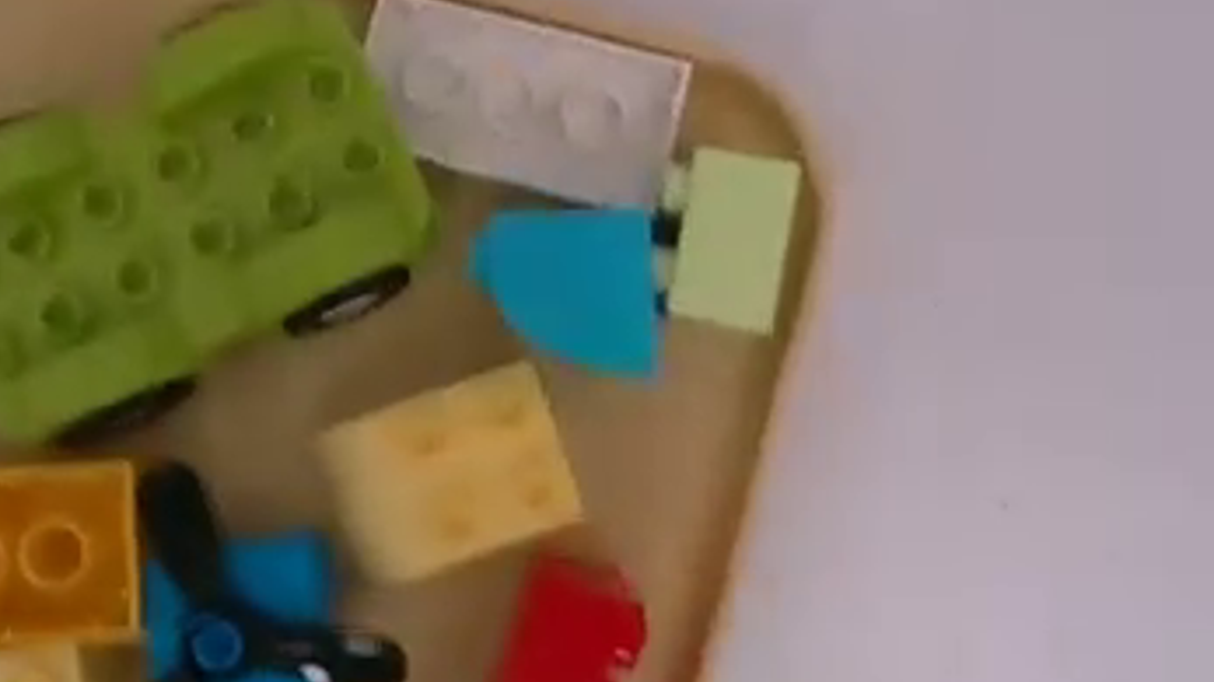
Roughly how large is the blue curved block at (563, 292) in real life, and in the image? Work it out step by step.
True span ≈ 3.1 cm
Endpoints: (488, 292), (655, 292)
Apparent span = 655 − 488 = 167 px
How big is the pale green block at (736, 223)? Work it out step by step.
True span ≈ 3.2 cm
Endpoints: (721, 323), (747, 154)
Apparent span = √((747 − 721)² + (323 − 154)²) = 171 px
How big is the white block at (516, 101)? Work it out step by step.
True span ≈ 6.2 cm
Endpoints: (370, 65), (673, 141)
Apparent span = √((673 − 370)² + (141 − 65)²) = 312 px
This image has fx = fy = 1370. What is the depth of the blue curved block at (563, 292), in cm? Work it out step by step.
Distance from the camera = focal length × true span / apparent span = 1370 × 3.1 / 167 = 25.4 cm
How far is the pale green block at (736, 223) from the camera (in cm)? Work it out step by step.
Distance from the camera = focal length × true span / apparent span = 1370 × 3.2 / 171 = 25.6 cm
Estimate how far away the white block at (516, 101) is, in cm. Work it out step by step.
Distance from the camera = focal length × true span / apparent span = 1370 × 6.2 / 312 = 27.2 cm
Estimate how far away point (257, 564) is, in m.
0.257
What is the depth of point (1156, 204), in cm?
28.7
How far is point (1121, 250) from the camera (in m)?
0.286
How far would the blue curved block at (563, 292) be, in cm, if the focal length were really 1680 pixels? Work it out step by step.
Distance from the camera = focal length × true span / apparent span = 1680 × 3.1 / 167 = 31.2 cm
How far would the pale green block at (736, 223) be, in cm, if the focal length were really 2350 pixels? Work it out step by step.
Distance from the camera = focal length × true span / apparent span = 2350 × 3.2 / 171 = 44.0 cm
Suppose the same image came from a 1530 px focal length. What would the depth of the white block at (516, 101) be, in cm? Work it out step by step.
Distance from the camera = focal length × true span / apparent span = 1530 × 6.2 / 312 = 30.4 cm
